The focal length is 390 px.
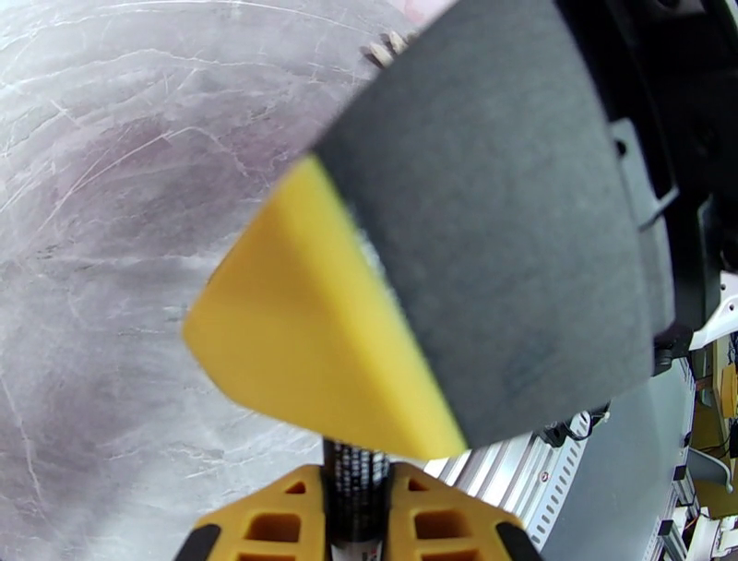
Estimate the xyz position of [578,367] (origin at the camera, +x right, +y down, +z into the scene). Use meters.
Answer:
(0.025, 0.009, 0.038)

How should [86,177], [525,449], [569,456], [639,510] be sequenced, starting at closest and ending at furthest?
1. [86,177]
2. [525,449]
3. [569,456]
4. [639,510]

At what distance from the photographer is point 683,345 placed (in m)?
0.209

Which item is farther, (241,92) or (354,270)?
(241,92)

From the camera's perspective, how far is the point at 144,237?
0.673ft

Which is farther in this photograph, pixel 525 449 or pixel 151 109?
pixel 525 449

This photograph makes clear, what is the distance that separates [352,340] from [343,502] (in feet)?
0.203

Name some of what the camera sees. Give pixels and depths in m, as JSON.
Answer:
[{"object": "black-barrelled pen", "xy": [356, 489], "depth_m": 0.077}, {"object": "blurred wedge", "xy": [442, 230], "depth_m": 0.032}]

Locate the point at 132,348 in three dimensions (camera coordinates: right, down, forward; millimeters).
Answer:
(-127, 32, 185)

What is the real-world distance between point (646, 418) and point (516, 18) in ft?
1.952

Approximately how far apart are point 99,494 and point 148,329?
0.338 feet

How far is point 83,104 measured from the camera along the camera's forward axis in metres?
0.201

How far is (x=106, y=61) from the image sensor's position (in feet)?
0.712

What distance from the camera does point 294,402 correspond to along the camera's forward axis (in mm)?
46

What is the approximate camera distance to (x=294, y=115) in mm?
283

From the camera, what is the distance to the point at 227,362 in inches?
1.95

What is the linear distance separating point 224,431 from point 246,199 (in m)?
0.147

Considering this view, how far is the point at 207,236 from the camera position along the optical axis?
0.224 metres
